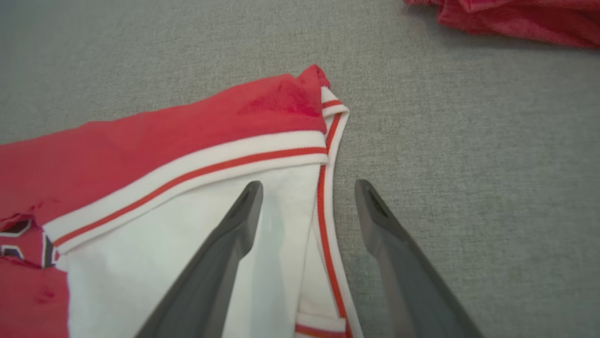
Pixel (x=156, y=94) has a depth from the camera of 164mm.
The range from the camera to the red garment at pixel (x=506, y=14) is 114mm.
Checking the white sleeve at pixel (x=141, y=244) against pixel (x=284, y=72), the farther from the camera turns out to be pixel (x=284, y=72).
